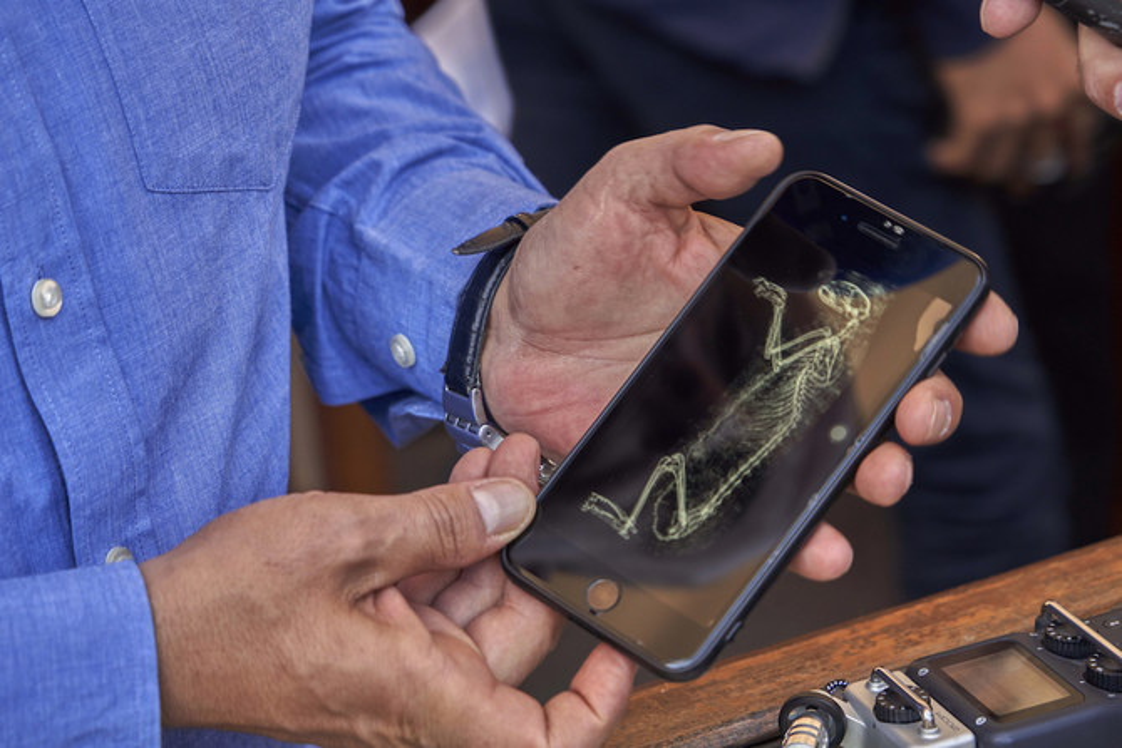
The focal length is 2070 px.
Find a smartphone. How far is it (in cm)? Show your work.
Position in the image: (744, 424)
Edges: (583, 625), (905, 218)
Size in the image = √((905 - 583)² + (625 - 218)²) = 519 px
Physical size ≈ 14.1 cm
Depth = focal length × physical size / size in the image = 2070 × 14.1 / 519 = 56.2 cm
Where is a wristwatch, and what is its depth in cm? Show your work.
Position in the image: (474, 330)
Edges: (458, 447), (503, 221)
Size in the image = √((503 - 458)² + (447 - 221)²) = 230 px
Physical size ≈ 7.0 cm
Depth = focal length × physical size / size in the image = 2070 × 7.0 / 230 = 63.0 cm
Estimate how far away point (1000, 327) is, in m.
0.565
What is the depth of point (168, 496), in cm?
56.0
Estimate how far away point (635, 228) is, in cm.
59.7
